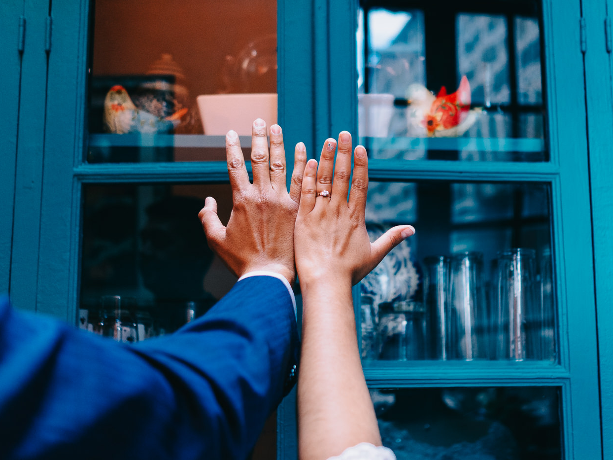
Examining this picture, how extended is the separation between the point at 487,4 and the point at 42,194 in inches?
39.6

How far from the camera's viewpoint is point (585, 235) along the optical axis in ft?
2.86

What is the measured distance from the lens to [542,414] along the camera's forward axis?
87cm

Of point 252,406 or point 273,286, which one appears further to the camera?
point 273,286

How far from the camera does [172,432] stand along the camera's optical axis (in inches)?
14.1

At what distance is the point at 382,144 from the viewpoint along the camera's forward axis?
0.94m

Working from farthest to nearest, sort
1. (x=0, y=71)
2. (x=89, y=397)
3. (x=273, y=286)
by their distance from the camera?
1. (x=0, y=71)
2. (x=273, y=286)
3. (x=89, y=397)

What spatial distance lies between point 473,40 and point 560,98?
275 millimetres

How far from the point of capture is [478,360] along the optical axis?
3.00 feet

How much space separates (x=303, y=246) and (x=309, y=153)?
0.26m

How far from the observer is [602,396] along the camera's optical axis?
84 centimetres

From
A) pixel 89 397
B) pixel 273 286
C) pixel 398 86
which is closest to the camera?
pixel 89 397

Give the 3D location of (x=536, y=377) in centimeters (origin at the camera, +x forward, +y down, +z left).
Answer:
(84, 27, -42)

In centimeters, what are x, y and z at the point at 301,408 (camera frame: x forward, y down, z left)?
(49, 19, 1)

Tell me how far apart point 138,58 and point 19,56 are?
0.25 meters

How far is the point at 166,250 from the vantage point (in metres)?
1.23

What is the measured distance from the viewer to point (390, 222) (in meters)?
1.12

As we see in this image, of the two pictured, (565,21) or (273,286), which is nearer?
(273,286)

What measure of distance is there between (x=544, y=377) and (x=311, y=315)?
1.78 feet

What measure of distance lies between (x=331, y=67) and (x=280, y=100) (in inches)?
4.7

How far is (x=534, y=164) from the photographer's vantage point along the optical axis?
907 mm

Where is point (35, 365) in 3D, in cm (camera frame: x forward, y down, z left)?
(30, 9, 18)

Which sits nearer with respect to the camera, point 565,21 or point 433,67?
point 565,21
